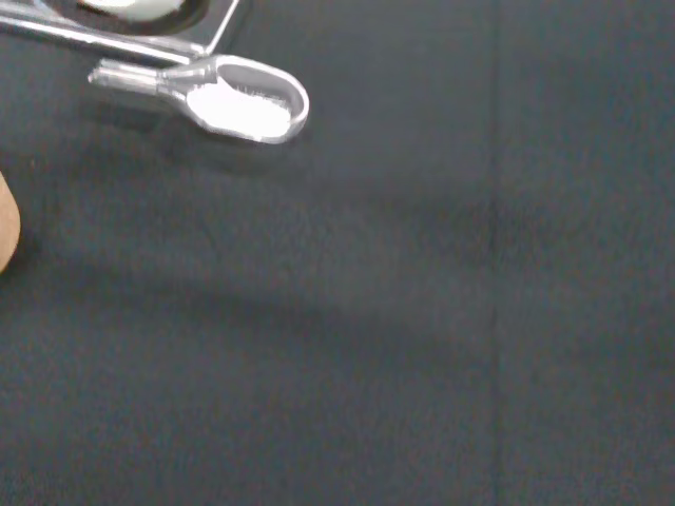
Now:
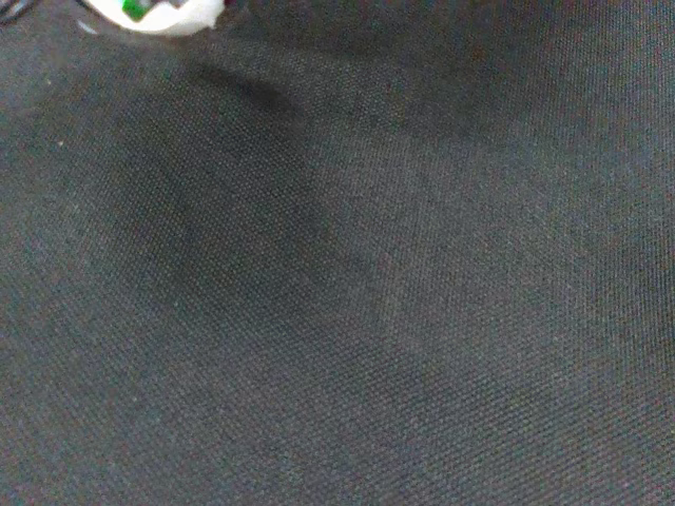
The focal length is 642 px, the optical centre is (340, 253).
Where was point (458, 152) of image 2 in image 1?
[327, 219]
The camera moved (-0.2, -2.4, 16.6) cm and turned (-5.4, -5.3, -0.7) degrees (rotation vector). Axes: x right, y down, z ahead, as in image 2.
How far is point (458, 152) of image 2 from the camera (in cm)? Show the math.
Match in image 1: (327, 219)
Lens distortion: small
Corrected for the turn = (327, 219) rotated by (5.4, 5.3, 0.7) degrees = (387, 158)
Shift in x = 387 − 458 = -71 px
Pixels from centre = 387 − 340 = 47 px
Depth = (focal length × move right − pixels from centre × move ahead) / shift = (642 × (-0.2) − 47 × 16.6) / (-71) = (-128.4 − 780.2) / (-71) = -908.6 / (-71) = 12.8 cm
